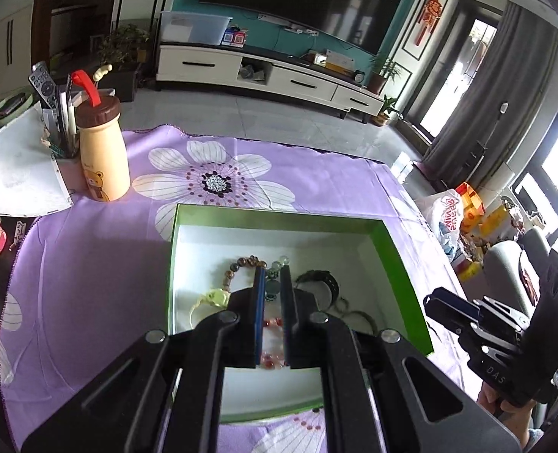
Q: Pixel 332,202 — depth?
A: roughly 42.4 centimetres
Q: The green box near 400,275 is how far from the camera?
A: roughly 27.6 centimetres
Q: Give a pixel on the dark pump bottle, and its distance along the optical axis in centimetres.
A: There isn't a dark pump bottle in this view.
